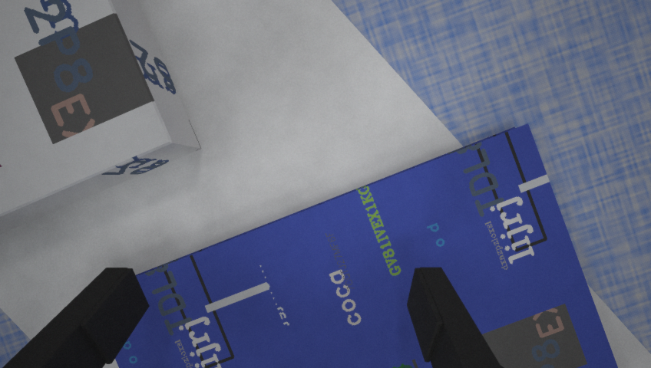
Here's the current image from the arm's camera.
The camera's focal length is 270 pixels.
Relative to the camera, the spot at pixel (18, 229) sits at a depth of 0.140 metres.
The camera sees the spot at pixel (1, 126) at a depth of 0.111 metres.
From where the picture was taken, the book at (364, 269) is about 0.128 metres away.
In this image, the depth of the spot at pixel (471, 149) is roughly 0.125 metres.
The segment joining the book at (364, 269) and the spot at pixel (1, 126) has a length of 0.168 metres.
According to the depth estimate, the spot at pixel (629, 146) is 0.134 metres from the camera.
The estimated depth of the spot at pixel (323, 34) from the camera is 0.134 metres.
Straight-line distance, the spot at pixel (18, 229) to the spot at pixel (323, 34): 0.189 metres.
